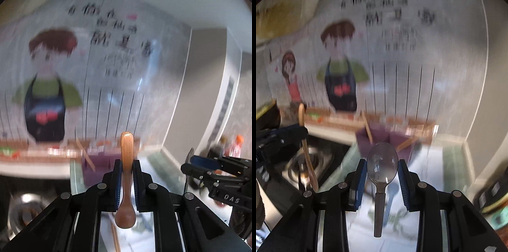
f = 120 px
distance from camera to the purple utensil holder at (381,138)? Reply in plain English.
427 mm.
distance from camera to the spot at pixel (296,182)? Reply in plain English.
320 mm.
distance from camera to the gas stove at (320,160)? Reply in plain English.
417 mm.
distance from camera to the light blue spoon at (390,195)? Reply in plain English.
308 mm.
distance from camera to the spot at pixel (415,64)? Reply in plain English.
329 mm.
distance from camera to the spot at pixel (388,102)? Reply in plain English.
436 mm.
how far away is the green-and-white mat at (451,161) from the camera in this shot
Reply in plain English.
377 mm from the camera.
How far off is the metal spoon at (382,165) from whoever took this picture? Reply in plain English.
115 mm from the camera.
